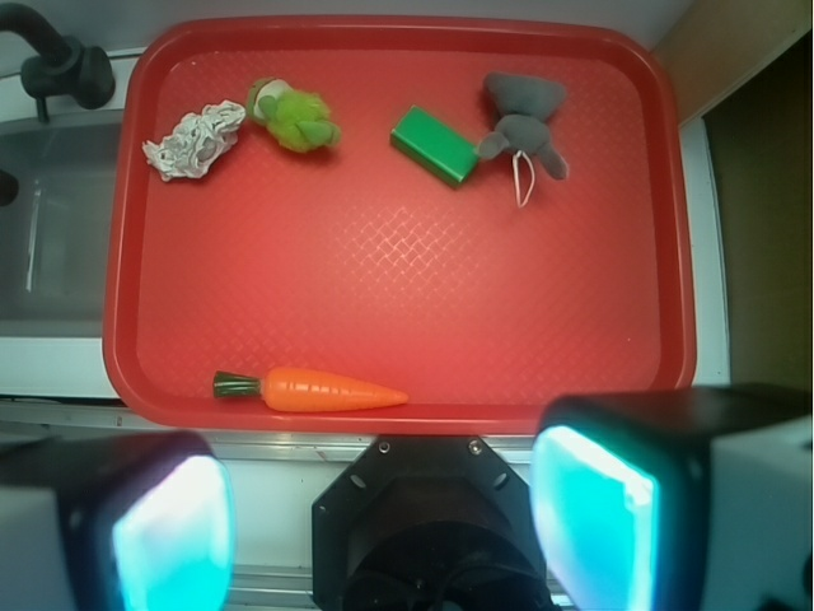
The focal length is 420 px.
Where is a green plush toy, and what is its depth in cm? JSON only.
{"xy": [296, 115], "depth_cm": 26.8}
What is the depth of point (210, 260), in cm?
29.4
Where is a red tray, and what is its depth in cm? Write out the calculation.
Location: (382, 306)
Opposite edges: (112, 222), (687, 228)
Apparent size = √((687 − 112)² + (228 − 222)²) = 575 px
True size ≈ 41.0 cm
Depth = focal length × true size / apparent size = 420 × 41.0 / 575 = 29.9 cm
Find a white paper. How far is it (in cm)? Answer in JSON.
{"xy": [195, 139], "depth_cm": 26.4}
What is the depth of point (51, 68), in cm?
27.3
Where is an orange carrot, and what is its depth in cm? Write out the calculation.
Location: (310, 388)
Opposite edges: (213, 383), (406, 401)
Apparent size = √((406 − 213)² + (401 − 383)²) = 194 px
True size ≈ 12.8 cm
Depth = focal length × true size / apparent size = 420 × 12.8 / 194 = 27.7 cm
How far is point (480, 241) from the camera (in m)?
0.301
